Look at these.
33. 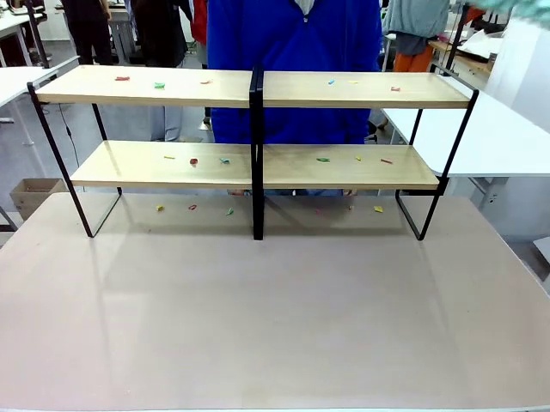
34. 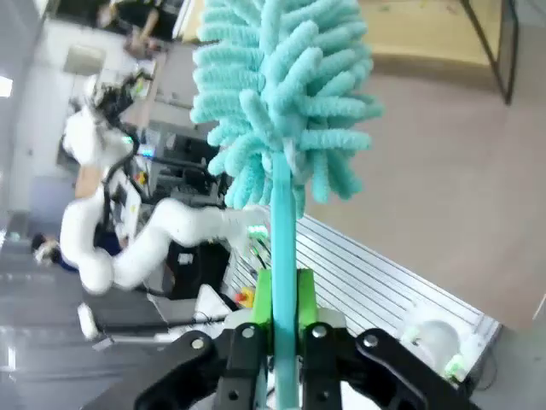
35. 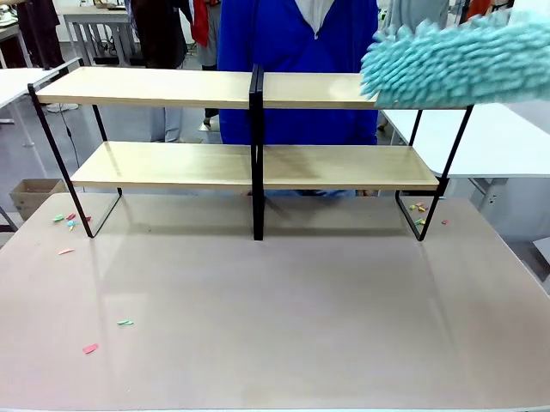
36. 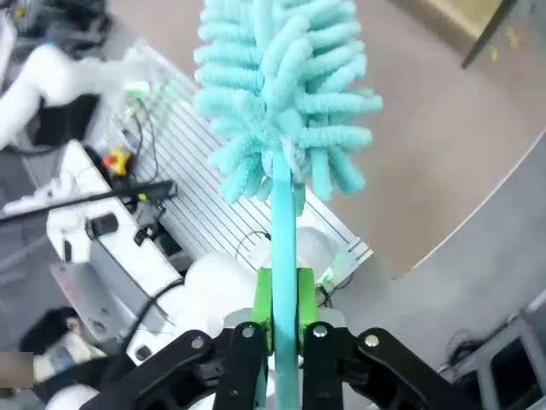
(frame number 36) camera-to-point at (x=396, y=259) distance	2.0 ft
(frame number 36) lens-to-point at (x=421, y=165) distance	1.8 ft
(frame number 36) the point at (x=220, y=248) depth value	3.1 ft
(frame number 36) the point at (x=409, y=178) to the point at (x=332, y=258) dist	1.0 ft
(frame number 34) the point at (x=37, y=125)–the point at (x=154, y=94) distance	16.1 ft
